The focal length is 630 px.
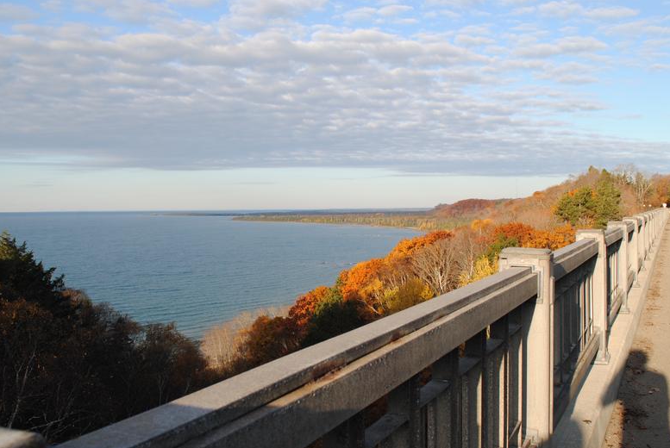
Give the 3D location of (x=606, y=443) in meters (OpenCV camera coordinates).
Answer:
(1.97, 1.60, 4.52)

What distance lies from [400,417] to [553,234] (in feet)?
161

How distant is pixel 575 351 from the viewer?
487 cm

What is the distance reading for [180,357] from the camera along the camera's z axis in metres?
42.3

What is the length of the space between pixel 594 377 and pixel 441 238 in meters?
51.0

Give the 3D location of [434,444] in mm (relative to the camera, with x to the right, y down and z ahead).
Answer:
(340, 755, 2145)

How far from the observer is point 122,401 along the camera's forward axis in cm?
3664

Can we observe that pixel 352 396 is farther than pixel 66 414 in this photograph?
No

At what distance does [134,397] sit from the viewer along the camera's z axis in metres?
38.4

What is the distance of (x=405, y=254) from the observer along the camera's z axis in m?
52.5

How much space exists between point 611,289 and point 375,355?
6.58 metres

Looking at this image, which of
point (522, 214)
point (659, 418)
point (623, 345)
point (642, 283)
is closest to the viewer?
point (659, 418)

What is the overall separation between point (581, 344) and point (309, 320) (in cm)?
3465

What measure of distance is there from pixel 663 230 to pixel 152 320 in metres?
41.0

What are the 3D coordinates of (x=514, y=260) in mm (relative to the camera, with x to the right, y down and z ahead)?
(935, 191, 3237)

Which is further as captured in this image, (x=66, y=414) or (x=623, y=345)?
(x=66, y=414)

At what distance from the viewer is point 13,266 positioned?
37244 mm

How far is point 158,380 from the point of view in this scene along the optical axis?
3936cm

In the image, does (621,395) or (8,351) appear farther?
(8,351)

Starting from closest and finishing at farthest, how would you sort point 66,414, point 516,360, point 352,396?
point 352,396
point 516,360
point 66,414

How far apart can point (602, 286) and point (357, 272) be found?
44.6m

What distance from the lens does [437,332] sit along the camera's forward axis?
6.34 feet

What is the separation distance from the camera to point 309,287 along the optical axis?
72.4 meters
